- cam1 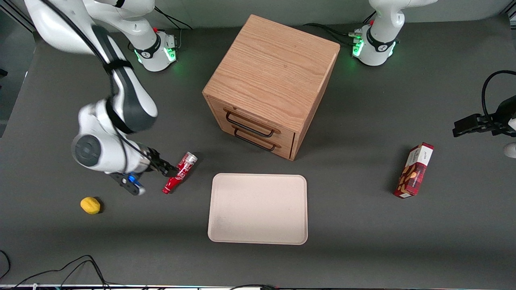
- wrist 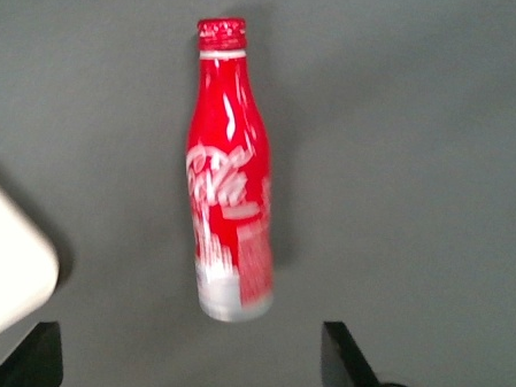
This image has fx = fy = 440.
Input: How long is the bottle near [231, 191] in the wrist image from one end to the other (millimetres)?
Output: 188 millimeters.
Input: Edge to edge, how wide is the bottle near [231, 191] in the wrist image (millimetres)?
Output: 51 millimeters.
